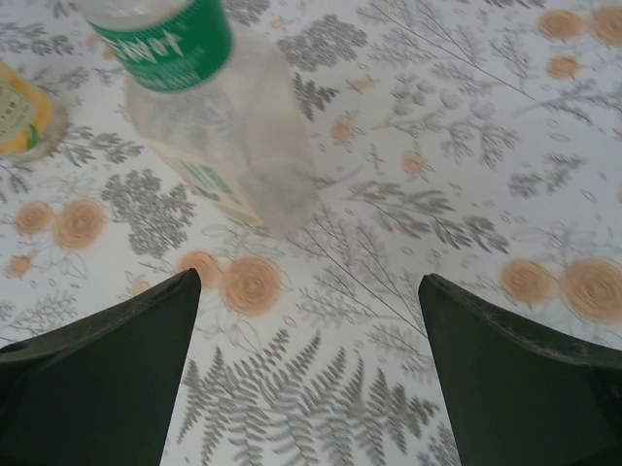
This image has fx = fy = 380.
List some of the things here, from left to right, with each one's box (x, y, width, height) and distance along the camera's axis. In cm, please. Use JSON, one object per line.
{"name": "yellow labeled jar", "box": [0, 61, 67, 101], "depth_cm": 28.9}
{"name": "clear plastic bottle", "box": [77, 0, 240, 237], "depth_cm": 13.7}

